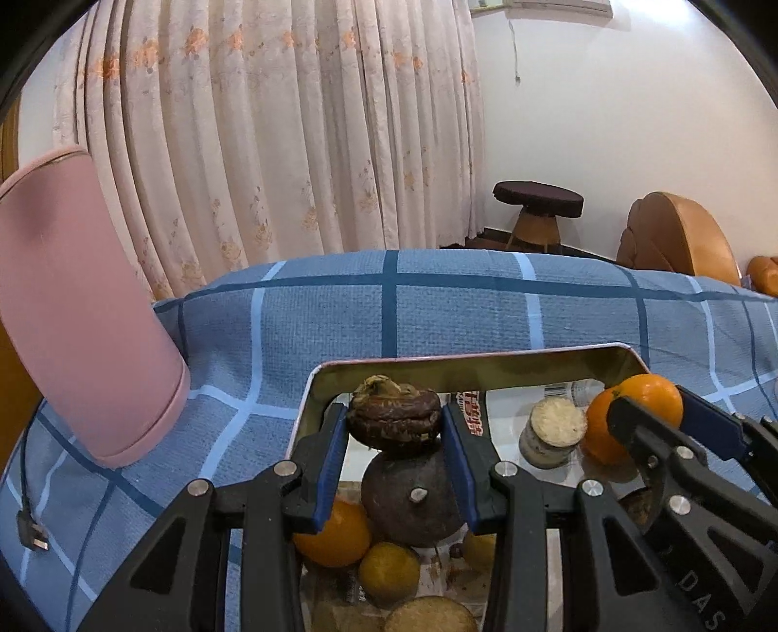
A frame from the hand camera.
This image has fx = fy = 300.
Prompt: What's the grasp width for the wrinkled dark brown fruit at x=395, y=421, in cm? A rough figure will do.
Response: Maybe 4 centimeters.

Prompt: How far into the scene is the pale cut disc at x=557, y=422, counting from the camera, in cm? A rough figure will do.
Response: Roughly 13 centimeters.

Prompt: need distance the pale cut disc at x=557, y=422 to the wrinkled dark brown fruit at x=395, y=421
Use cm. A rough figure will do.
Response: Estimated: 9 centimeters.

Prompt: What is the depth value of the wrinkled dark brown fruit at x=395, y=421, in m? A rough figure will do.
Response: Roughly 0.11 meters from the viewpoint.

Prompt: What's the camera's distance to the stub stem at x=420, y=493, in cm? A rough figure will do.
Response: It's about 10 centimeters away.

